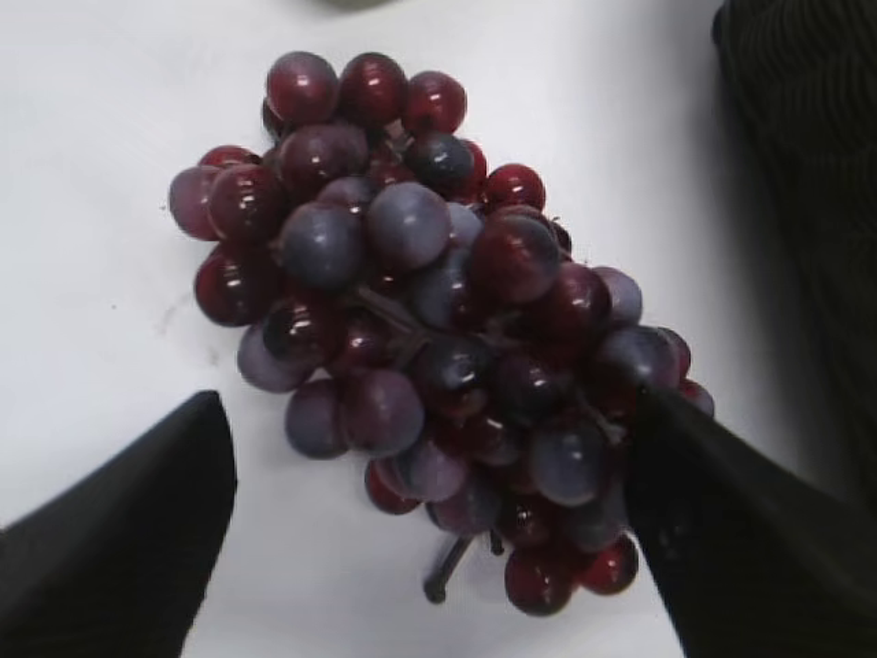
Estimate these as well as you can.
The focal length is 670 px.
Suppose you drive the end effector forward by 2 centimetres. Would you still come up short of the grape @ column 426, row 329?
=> Yes
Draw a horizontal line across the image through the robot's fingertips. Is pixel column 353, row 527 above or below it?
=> Below
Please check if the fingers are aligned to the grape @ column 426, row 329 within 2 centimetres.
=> Yes
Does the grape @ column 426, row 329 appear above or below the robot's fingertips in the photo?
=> Above
